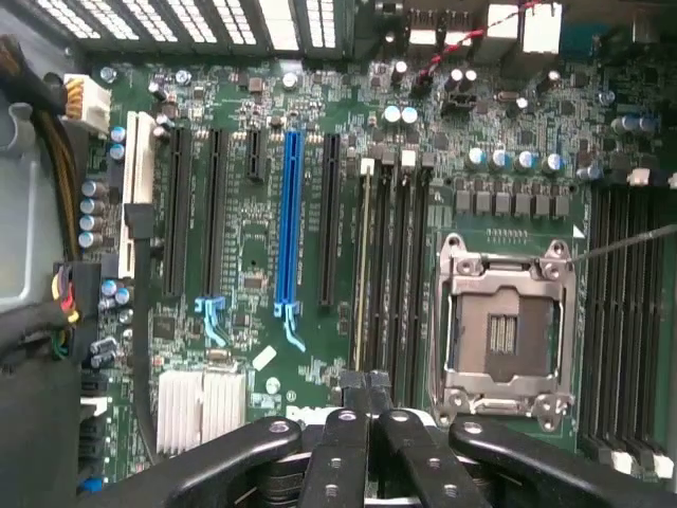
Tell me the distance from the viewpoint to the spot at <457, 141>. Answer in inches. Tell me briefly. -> Depth: 8.8 in.
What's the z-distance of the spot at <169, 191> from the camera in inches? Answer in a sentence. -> I'd say 8.7 in.
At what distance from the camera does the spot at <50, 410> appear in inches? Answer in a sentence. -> It's roughly 7.2 in from the lens.
